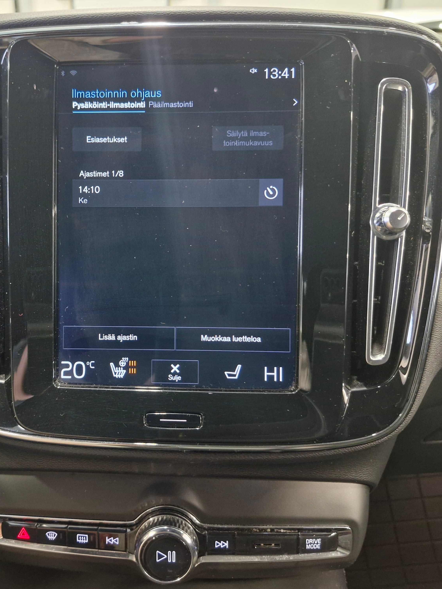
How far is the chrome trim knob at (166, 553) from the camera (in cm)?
31.2
